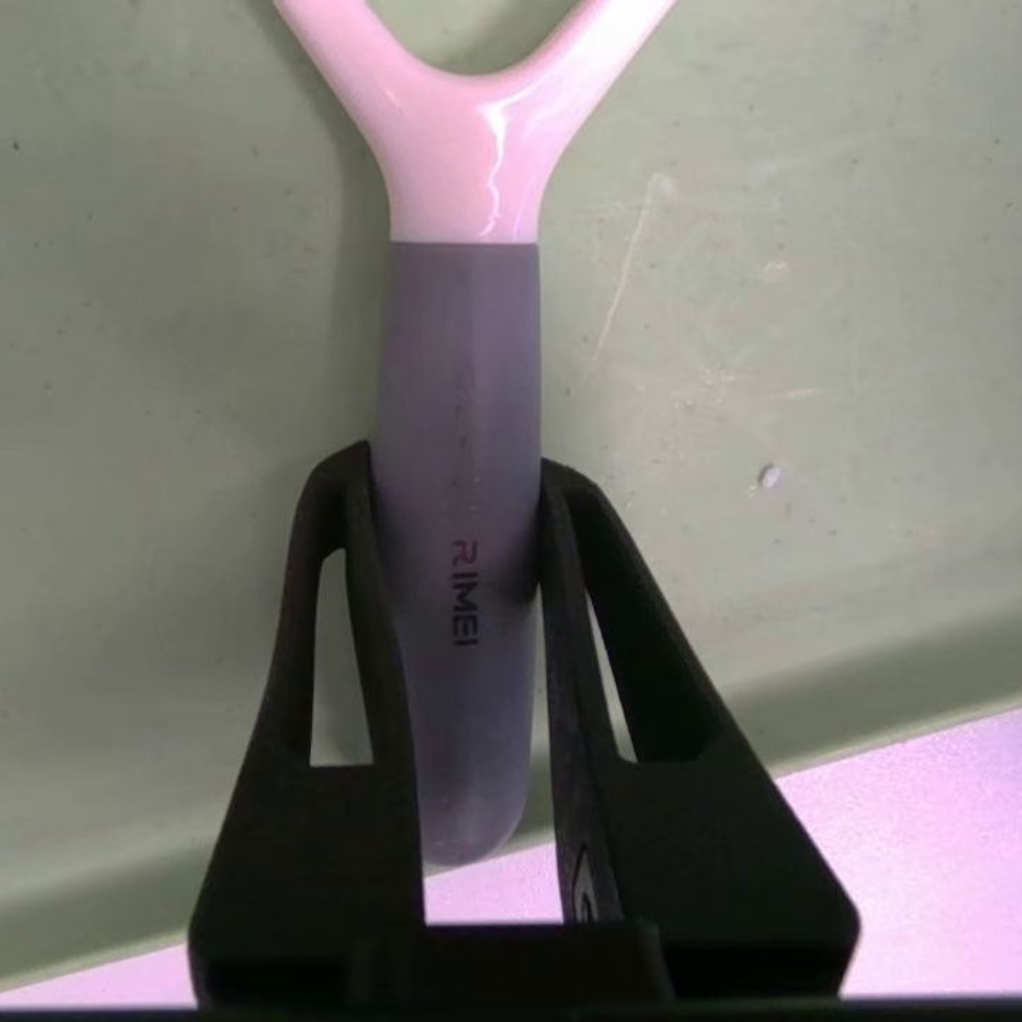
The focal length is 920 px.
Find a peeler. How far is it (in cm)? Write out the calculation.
Location: (457, 412)
Endpoints: (474, 77), (474, 860)
Apparent size = 860 - 77 = 783 px
Physical size ≈ 9.8 cm
Distance = focal length * physical size / apparent size = 920 * 9.8 / 783 = 11.5 cm
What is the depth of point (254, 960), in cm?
6.6
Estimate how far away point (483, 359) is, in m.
0.105
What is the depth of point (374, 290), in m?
0.117
